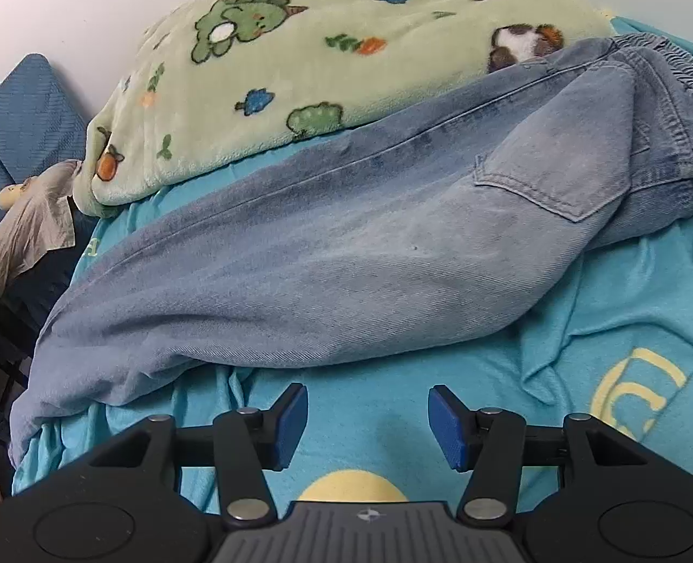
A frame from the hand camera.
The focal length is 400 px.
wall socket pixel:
Not in the image
can see the turquoise bedsheet:
Yes
green cartoon-print blanket in view:
Yes
